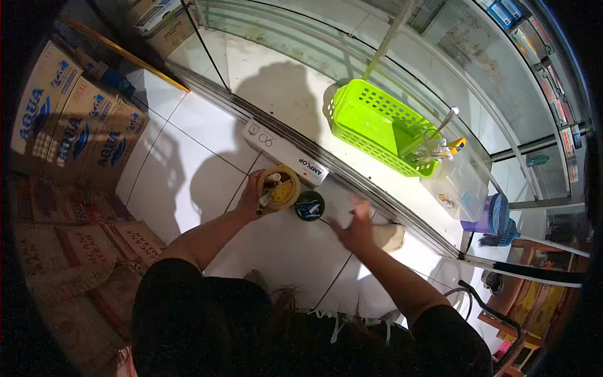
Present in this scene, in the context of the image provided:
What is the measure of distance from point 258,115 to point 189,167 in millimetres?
307

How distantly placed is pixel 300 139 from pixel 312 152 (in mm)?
41

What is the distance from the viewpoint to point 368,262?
35.1 centimetres

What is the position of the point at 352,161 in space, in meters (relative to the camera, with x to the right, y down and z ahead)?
(0.119, -0.046, 0.457)

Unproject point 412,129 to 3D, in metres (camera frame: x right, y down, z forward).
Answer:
(0.287, -0.133, 0.440)

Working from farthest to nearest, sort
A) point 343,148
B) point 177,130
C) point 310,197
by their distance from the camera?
1. point 177,130
2. point 310,197
3. point 343,148

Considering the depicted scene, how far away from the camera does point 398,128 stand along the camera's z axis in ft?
1.54

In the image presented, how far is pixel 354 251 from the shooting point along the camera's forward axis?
363 millimetres

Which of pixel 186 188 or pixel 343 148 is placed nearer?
pixel 343 148

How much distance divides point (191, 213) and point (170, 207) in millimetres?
98

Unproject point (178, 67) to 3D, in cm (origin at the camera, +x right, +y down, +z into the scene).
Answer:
(-40.5, -36.4, 44.6)

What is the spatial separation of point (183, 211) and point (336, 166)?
495 mm

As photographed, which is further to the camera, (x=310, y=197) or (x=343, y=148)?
(x=310, y=197)

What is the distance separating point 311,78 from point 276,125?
6.52 inches

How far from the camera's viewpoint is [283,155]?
46.4cm

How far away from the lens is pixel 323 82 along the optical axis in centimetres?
47.3

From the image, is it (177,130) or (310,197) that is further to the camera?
(177,130)

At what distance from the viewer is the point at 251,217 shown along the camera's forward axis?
0.42 meters

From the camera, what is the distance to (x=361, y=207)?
0.37 metres

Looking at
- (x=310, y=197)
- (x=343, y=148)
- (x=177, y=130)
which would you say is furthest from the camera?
(x=177, y=130)

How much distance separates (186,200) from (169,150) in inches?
7.83

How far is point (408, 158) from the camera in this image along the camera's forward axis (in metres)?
0.43

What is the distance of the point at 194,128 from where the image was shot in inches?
22.01
